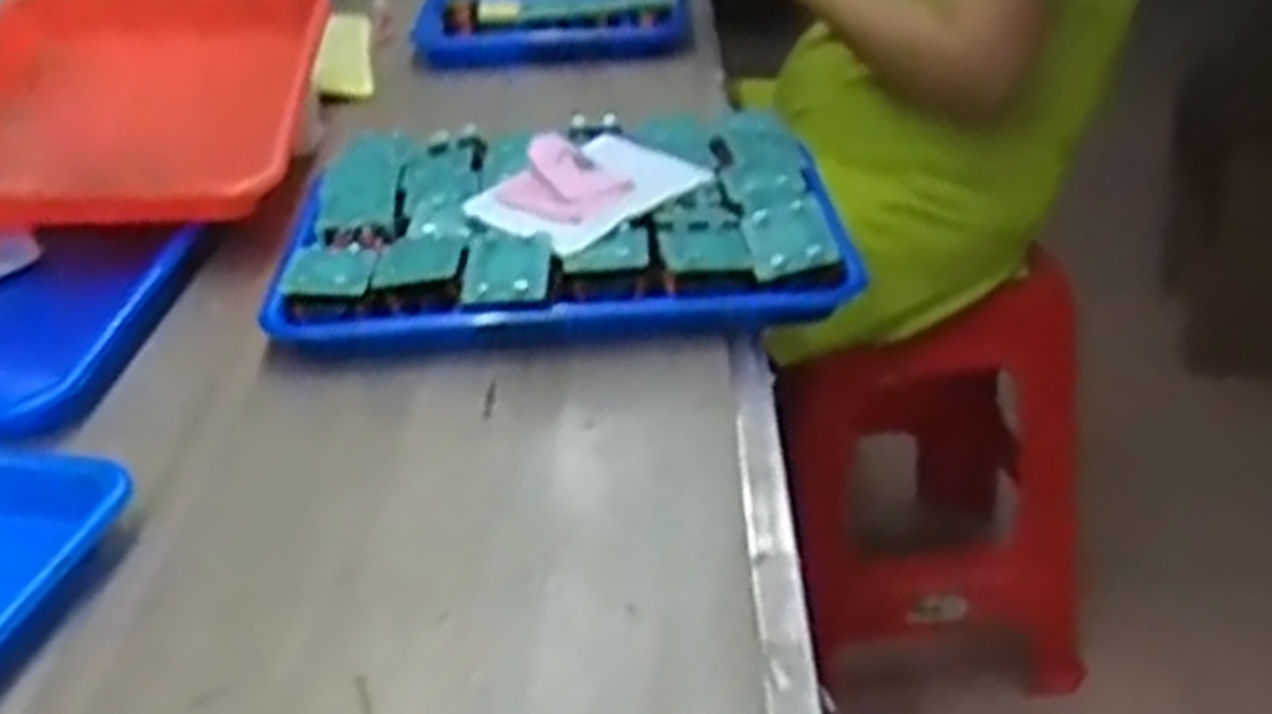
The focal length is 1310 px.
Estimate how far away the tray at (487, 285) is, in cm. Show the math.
Edges: (266, 297), (863, 262)
True size: about 36.4 cm
Size in the image = sqrt((863 - 266)^2 + (297 - 262)^2) = 598 px
Distance from the camera = focal length * true size / size in the image = 1310 * 36.4 / 598 = 79.7 cm
